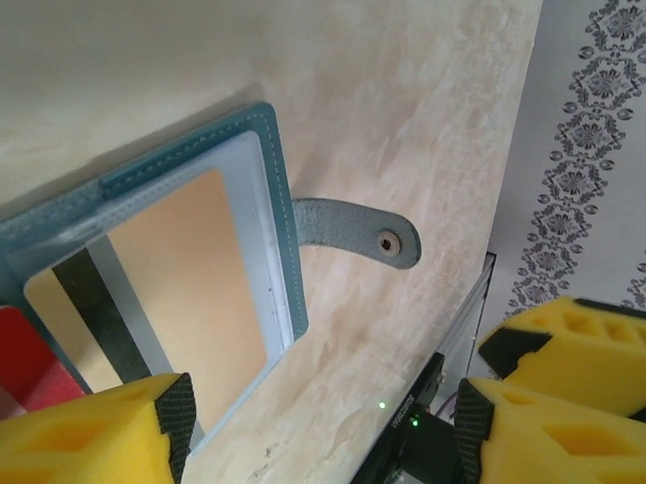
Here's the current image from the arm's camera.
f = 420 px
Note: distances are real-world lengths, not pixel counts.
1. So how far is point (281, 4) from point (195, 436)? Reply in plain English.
The distance of point (281, 4) from point (195, 436) is about 14.2 centimetres.
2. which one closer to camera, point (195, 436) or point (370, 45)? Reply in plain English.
Between point (370, 45) and point (195, 436), the nearer to the camera turns out to be point (195, 436).
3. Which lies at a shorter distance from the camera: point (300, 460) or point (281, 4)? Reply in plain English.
Comparing point (300, 460) with point (281, 4), the nearer to the camera is point (281, 4).
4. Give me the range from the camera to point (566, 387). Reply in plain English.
The z-distance from the camera to point (566, 387) is 13.5 centimetres.
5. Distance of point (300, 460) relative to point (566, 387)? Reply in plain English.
Between point (566, 387) and point (300, 460), the distance is 16.8 centimetres.
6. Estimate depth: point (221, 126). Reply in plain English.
Point (221, 126) sits 11.8 centimetres from the camera.
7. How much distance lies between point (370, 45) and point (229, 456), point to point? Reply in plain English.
From point (370, 45) to point (229, 456) it is 18.7 centimetres.
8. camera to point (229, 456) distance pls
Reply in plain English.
From the viewpoint of this photo, point (229, 456) is 18.2 centimetres away.
